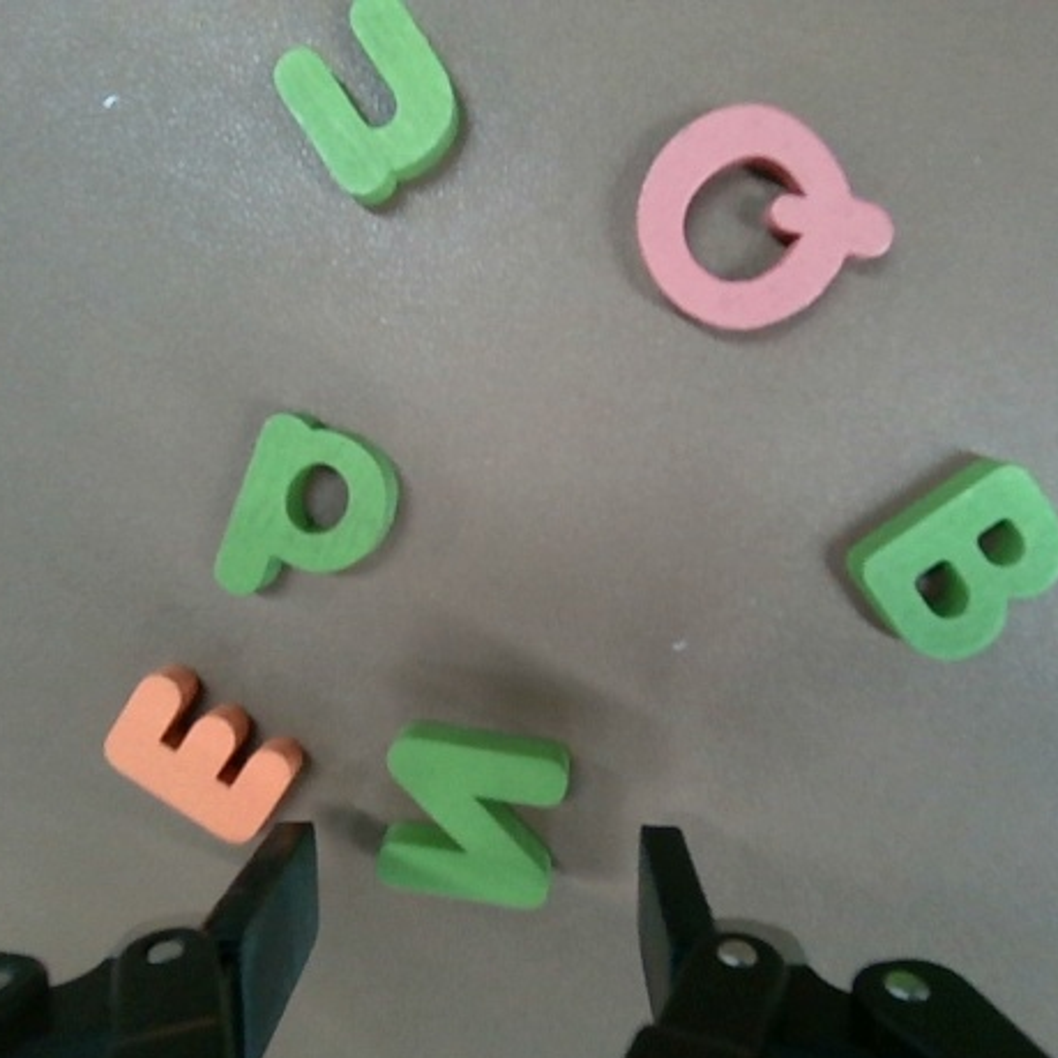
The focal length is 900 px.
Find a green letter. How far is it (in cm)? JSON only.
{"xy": [976, 547], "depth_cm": 14.5}
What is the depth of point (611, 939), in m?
0.171
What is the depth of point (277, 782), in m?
0.158
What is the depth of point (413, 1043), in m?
0.177
